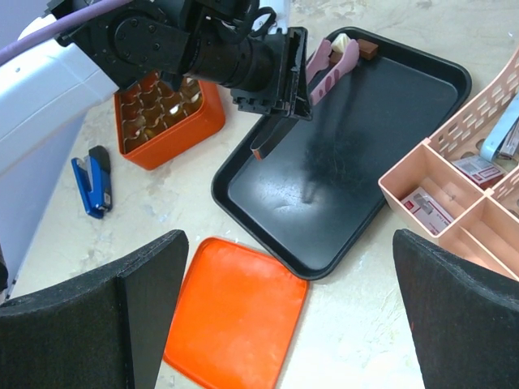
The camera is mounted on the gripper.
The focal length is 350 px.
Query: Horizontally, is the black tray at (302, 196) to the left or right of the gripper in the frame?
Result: Right.
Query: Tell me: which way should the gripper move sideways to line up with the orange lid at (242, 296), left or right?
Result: Left.
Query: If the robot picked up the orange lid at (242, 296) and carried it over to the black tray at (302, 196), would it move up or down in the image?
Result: Up.
